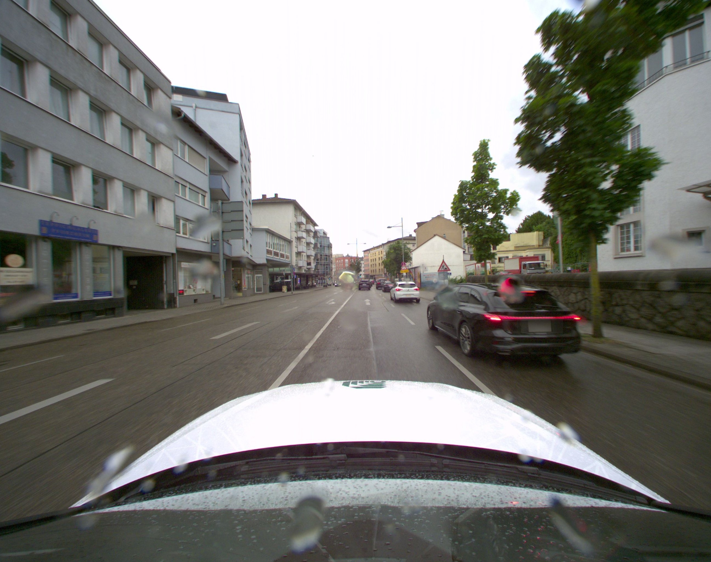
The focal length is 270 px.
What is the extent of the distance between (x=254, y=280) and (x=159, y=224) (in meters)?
19.5

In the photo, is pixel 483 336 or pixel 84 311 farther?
pixel 84 311

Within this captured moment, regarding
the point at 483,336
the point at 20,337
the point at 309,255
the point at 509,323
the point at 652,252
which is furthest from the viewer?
the point at 309,255

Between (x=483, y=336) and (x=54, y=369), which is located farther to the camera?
(x=54, y=369)

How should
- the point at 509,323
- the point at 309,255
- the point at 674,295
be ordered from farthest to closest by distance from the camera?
the point at 309,255
the point at 674,295
the point at 509,323

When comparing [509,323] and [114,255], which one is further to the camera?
[114,255]

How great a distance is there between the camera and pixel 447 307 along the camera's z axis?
21.0 feet

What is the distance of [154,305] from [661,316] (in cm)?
2348

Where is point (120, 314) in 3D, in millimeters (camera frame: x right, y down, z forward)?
(-12437, 1780, 13785)

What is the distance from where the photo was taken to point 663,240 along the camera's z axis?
47.7ft

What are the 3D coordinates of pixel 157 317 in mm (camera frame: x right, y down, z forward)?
(-10815, 2018, 14171)

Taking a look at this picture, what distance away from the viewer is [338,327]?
8641mm

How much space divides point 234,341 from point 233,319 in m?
5.39

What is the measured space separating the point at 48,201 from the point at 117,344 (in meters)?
8.18

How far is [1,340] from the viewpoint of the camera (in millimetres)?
8456

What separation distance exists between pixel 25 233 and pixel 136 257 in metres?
7.97

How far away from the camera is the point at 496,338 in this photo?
4.41 metres

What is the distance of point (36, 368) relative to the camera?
527cm

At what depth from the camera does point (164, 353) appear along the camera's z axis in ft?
19.5

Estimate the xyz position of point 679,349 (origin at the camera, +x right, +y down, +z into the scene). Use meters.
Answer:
(6.10, 1.33, 5.09)

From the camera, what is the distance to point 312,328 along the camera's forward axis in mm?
8416

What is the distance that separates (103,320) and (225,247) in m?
11.2

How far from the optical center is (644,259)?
51.2ft
